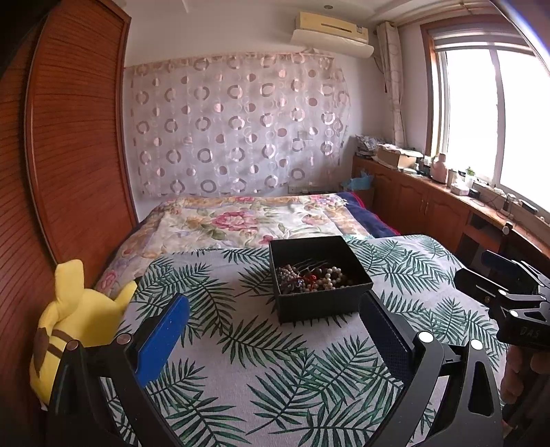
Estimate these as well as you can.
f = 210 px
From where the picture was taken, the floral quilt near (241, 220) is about 120.8cm away.
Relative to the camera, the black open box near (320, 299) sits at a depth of 24.9cm.
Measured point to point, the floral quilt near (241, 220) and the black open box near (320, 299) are 100.3cm apart.
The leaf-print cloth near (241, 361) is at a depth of 21.4cm.
